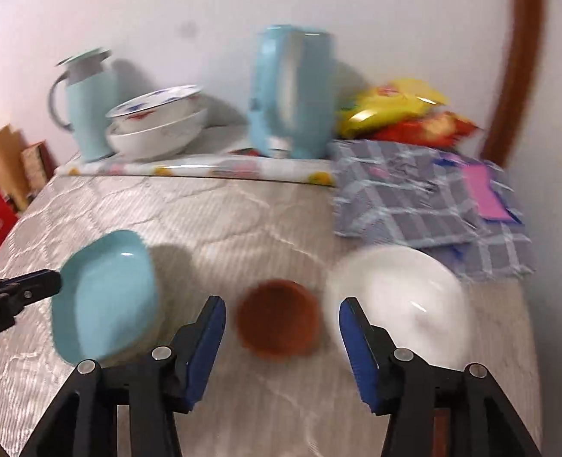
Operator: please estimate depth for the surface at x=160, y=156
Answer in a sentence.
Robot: The camera's distance to the surface at x=160, y=156 comes out to 400 millimetres.
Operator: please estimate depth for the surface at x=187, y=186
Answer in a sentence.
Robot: The camera's distance to the surface at x=187, y=186 comes out to 377 millimetres.
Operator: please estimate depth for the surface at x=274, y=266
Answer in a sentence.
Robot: The camera's distance to the surface at x=274, y=266 comes out to 279 millimetres.
